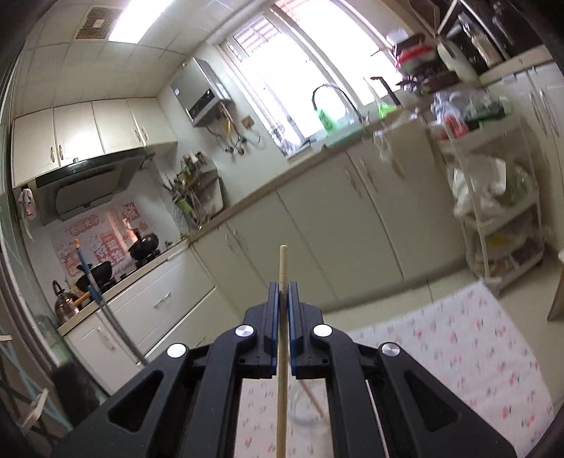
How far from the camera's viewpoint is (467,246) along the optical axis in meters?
0.671

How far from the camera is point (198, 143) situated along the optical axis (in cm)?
166.5

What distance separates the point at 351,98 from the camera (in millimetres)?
1225

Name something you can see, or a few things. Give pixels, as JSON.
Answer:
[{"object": "chopstick", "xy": [282, 345]}]

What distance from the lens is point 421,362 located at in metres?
0.225

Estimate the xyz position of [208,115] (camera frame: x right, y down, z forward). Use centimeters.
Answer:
(-58.0, -92.4, 140.7)

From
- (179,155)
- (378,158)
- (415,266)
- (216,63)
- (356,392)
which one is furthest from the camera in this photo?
(179,155)

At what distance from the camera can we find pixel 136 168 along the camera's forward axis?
54.64 inches

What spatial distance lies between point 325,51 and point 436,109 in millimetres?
1140

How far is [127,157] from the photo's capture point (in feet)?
3.876

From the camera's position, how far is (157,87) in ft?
4.913

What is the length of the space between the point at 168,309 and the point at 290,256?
30.53 inches

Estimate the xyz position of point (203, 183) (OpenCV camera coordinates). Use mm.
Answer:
(-673, -443, 1699)

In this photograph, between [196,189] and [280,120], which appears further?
[196,189]

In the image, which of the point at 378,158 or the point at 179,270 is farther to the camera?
the point at 179,270

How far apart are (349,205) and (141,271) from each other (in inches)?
44.95

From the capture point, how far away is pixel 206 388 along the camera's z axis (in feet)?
0.152

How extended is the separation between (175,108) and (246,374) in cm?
224.5
